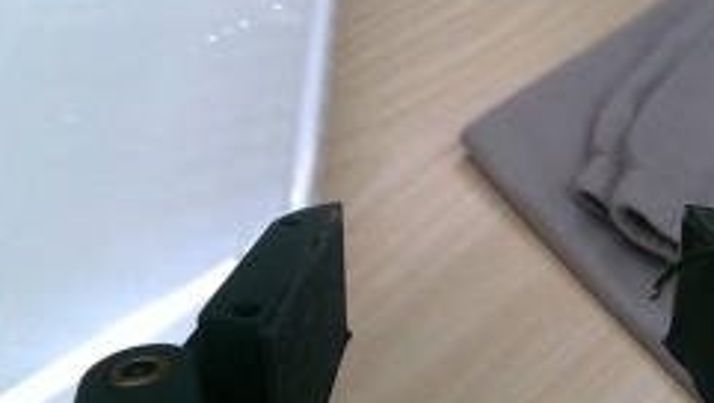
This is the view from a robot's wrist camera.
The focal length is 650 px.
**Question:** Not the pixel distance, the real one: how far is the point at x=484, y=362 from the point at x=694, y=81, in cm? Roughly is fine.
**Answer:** 14 centimetres

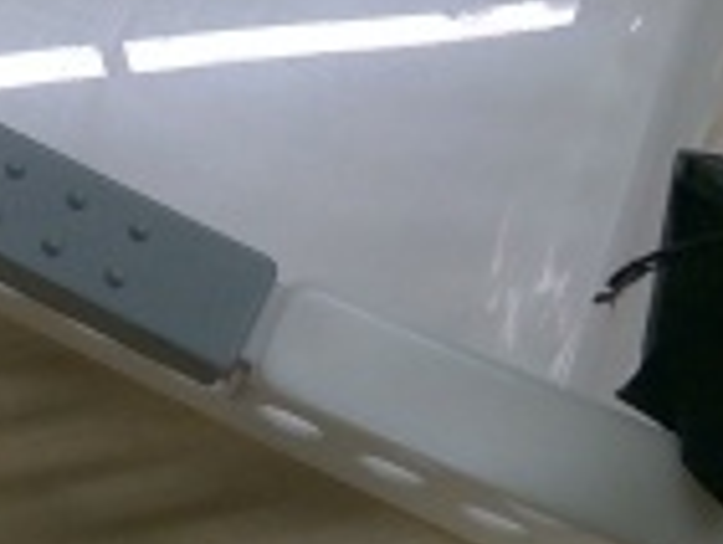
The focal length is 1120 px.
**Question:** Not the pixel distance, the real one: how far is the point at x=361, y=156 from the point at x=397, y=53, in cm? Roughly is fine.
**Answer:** 2 centimetres

